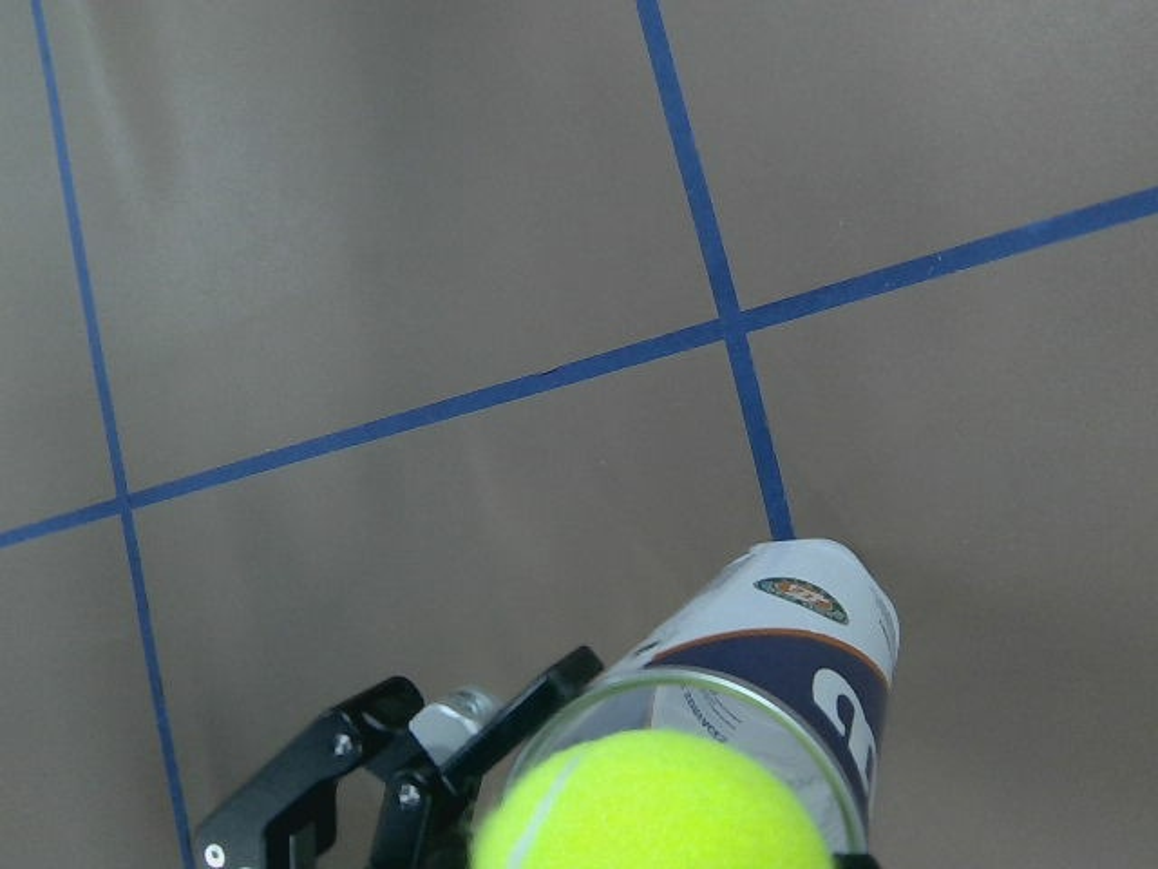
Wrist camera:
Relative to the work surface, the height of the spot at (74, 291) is 0.000 m.
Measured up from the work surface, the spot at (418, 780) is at 0.210 m.
